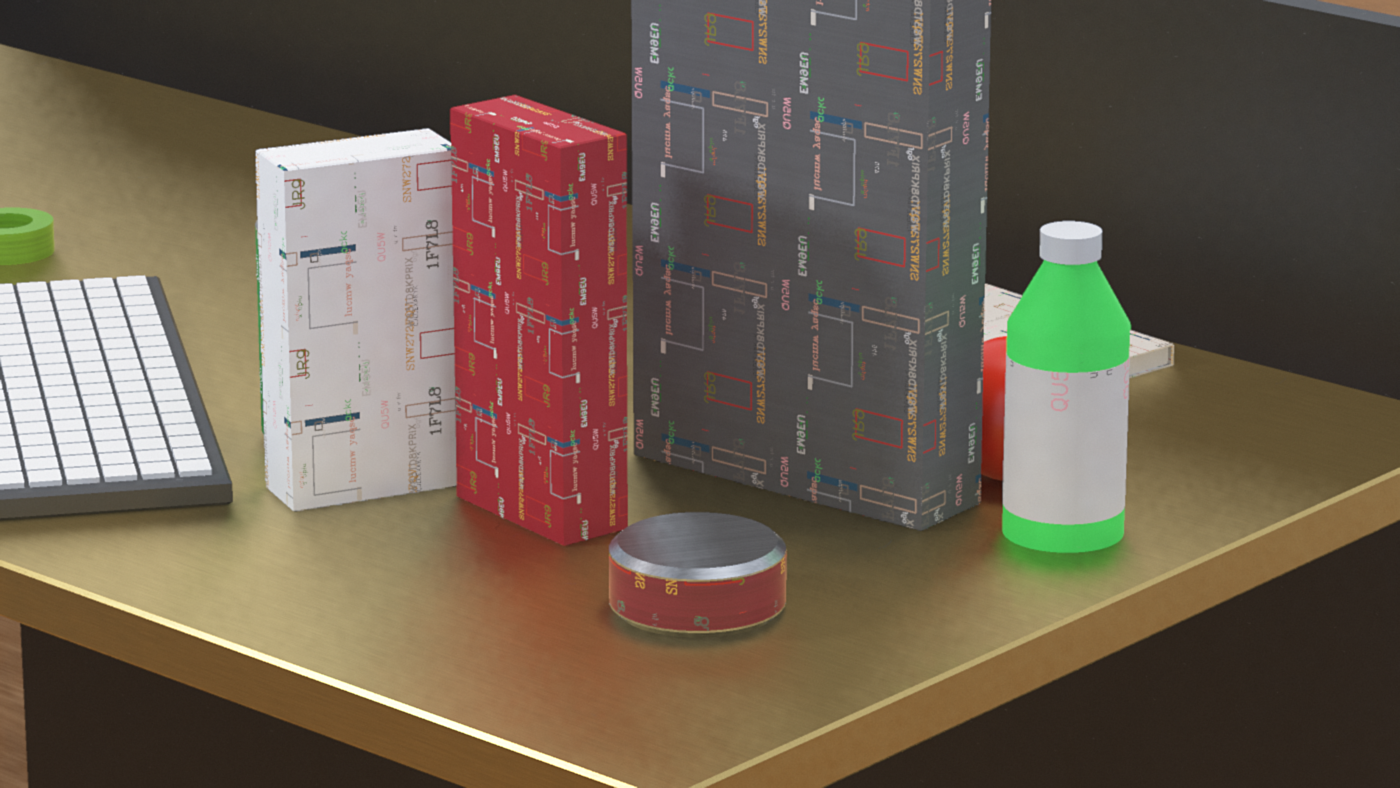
Give the 3D distance separating the keyboard at pixel (100, 403) and the bottle at pixel (1066, 401).
0.53 metres
Find the depth of point (242, 229).
2.88 metres
Give me the depth of the can at pixel (697, 574).
2.24 metres
Distance from camera to the box at pixel (540, 317): does it exceed 5.2 metres?
nope
What's the camera's distance to point (355, 344)?
2.40 metres
What's the depth of the keyboard at pixel (100, 403) in this frame?
2.52 metres
